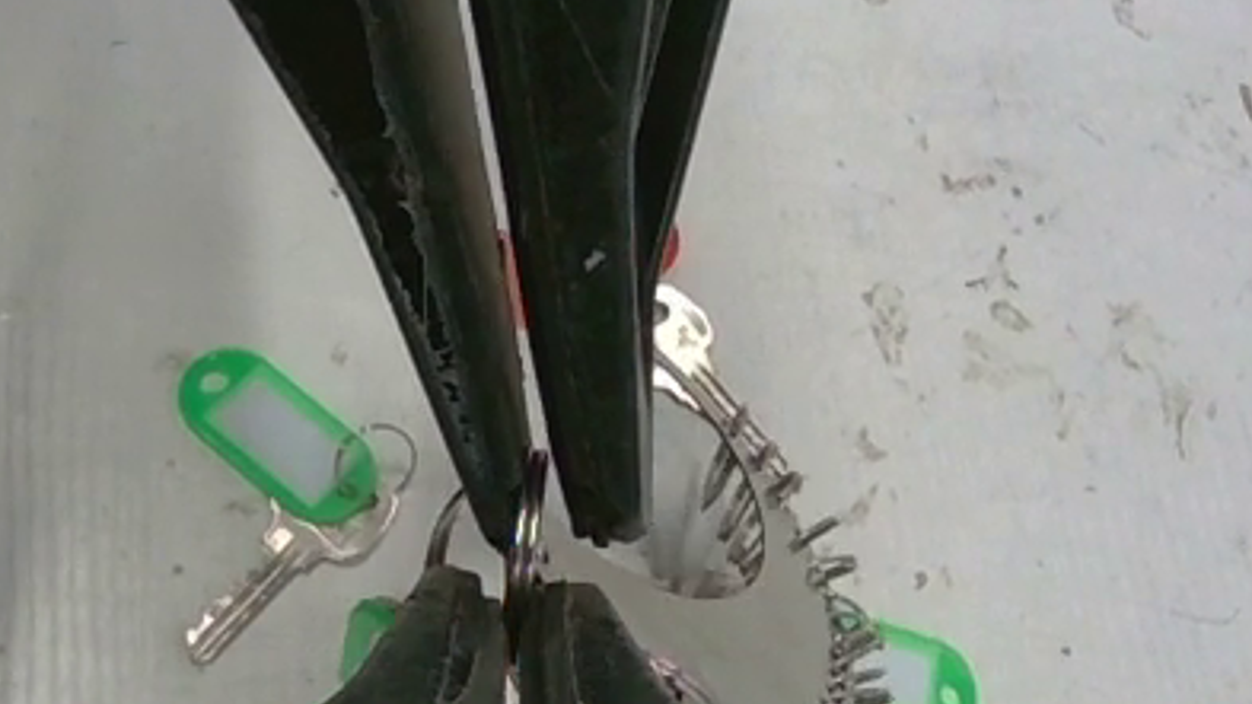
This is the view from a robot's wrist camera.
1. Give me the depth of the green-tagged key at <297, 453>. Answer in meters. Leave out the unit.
0.296
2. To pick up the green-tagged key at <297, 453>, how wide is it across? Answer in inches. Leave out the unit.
0.9
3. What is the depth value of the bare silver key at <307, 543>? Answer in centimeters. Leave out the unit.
28.9
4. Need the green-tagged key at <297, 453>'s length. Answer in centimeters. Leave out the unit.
4.9
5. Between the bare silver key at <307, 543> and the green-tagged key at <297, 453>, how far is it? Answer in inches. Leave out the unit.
0.8
